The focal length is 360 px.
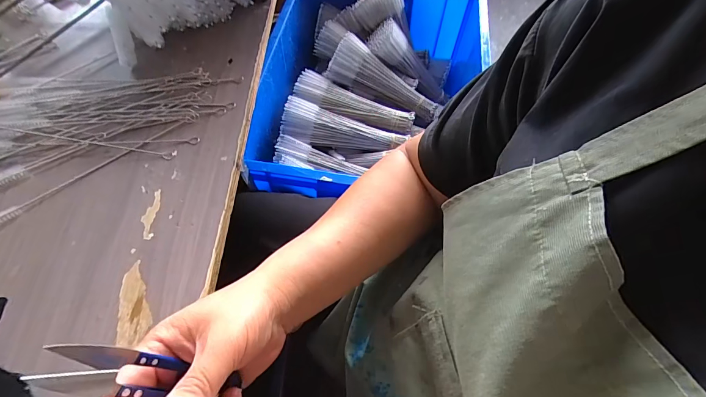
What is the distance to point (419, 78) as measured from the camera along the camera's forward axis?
0.829 metres

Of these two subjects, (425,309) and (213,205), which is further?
(213,205)

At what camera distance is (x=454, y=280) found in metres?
0.218

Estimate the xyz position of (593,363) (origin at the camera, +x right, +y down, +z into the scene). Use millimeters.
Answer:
(113, 78, 166)

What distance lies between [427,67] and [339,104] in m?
0.305

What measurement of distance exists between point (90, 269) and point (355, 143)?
0.461 meters

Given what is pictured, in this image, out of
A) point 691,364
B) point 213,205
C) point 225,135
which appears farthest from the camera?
point 225,135

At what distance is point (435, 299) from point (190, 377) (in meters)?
0.188

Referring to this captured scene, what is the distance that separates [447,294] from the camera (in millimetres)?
228

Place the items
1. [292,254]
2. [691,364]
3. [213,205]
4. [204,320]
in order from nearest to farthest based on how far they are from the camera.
[691,364] → [204,320] → [292,254] → [213,205]

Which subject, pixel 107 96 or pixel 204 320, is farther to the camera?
pixel 107 96

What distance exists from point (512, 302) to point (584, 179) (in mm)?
67

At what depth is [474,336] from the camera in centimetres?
19.4

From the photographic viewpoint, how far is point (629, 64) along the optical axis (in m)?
0.171

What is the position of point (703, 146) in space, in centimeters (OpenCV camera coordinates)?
(13.7, -2.0, 13.8)

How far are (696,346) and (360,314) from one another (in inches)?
11.94

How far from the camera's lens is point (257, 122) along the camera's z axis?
2.108 feet

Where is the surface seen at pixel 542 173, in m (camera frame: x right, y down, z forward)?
(0.098, -0.013, 0.182)

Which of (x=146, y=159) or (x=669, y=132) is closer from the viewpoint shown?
(x=669, y=132)

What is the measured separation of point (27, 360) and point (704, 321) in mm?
438

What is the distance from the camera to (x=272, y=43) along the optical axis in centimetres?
65.8

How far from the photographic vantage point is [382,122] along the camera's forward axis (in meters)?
0.722

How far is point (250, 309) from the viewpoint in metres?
0.231
